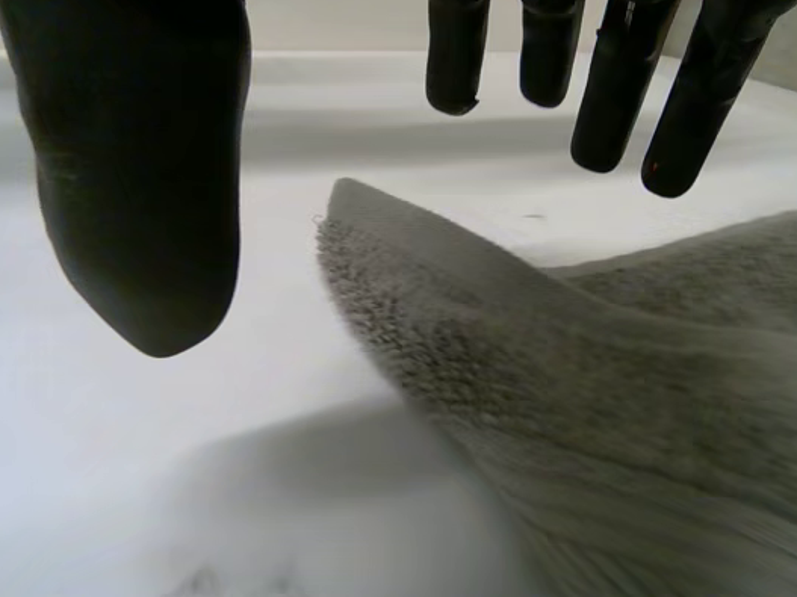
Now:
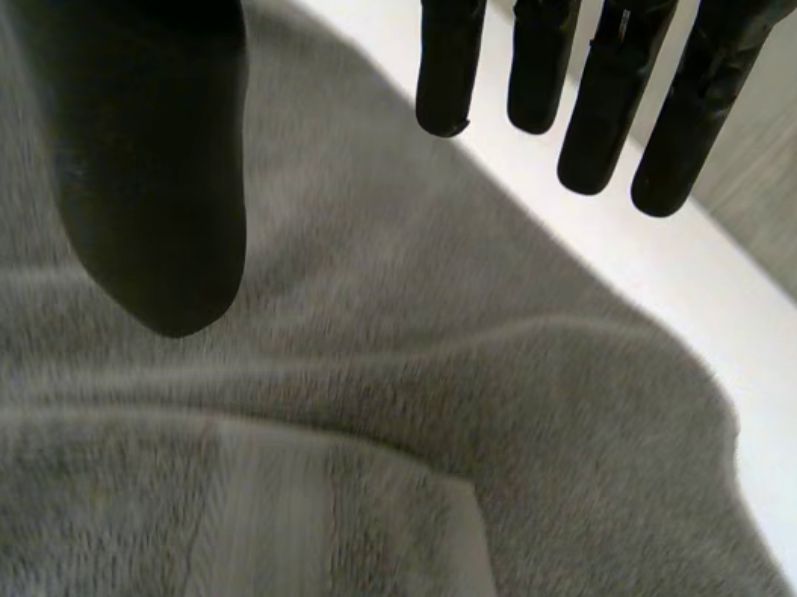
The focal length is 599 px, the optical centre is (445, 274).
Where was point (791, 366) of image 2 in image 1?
out of view
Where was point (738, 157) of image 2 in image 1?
out of view
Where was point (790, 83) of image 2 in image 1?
out of view
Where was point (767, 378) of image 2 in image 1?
out of view
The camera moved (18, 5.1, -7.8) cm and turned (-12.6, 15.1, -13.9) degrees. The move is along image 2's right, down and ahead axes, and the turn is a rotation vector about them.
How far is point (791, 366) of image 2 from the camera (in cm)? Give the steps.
Match in image 1: out of view, so can't triangulate
Depth ~ 45.6 cm
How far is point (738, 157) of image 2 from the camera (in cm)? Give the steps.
Match in image 1: out of view, so can't triangulate
Depth ~ 58.2 cm
